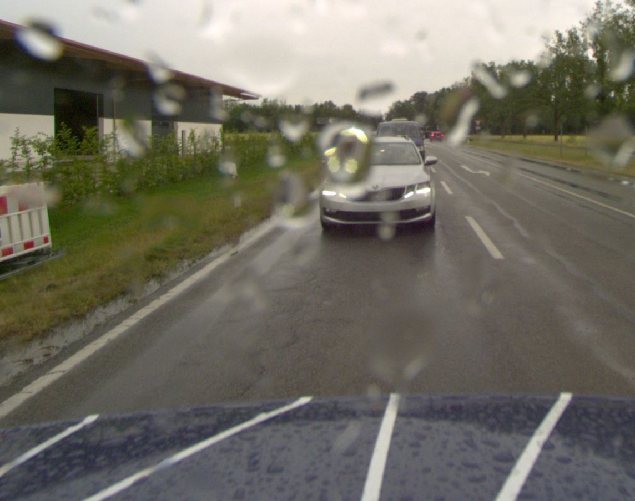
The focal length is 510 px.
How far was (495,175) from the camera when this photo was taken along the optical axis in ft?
44.2

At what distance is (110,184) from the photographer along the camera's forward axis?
1349cm

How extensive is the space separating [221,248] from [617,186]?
897 cm

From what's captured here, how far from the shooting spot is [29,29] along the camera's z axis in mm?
26227

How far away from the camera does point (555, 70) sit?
160 ft

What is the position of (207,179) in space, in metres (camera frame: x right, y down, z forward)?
(-3.93, -2.71, 19.44)

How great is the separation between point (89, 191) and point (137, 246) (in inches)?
202

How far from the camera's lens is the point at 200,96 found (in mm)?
61108

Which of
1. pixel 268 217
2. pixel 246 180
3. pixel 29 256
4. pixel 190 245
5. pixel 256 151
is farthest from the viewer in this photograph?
pixel 256 151

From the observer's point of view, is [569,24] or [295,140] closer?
[295,140]

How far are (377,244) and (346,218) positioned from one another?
599 millimetres

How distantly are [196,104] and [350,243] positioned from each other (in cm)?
5724

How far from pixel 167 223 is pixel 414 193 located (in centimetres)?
558

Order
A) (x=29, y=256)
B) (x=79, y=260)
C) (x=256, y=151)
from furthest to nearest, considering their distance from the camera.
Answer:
(x=256, y=151) > (x=79, y=260) > (x=29, y=256)

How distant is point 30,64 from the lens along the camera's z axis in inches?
1343

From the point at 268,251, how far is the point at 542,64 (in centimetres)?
5425

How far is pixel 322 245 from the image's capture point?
757cm

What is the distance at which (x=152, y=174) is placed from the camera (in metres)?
15.9

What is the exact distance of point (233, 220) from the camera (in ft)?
30.5

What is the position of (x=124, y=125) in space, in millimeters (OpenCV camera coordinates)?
(-16339, -10973, 45470)

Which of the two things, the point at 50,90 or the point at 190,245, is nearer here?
the point at 190,245

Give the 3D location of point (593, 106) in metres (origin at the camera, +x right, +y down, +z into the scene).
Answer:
(29.31, -14.79, 48.11)

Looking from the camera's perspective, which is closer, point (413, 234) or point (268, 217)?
point (413, 234)
